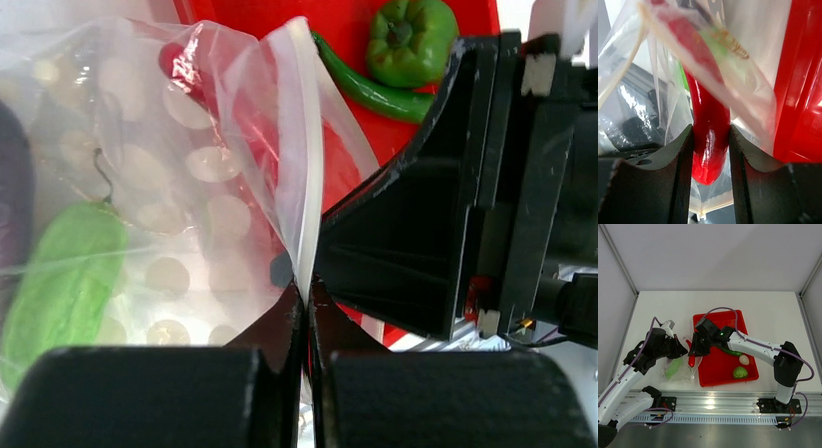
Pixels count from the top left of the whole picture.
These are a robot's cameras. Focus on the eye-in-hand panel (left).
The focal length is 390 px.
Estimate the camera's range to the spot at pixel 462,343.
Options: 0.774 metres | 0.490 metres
0.490 metres
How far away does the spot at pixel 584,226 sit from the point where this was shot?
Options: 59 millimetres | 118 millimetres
118 millimetres
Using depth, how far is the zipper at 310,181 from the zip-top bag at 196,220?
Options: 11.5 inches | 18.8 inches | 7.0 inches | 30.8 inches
7.0 inches
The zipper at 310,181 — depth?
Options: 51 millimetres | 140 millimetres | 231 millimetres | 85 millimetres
140 millimetres
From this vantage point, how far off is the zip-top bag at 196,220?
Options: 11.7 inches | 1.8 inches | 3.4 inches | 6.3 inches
11.7 inches
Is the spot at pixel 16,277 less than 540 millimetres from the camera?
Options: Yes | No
Yes
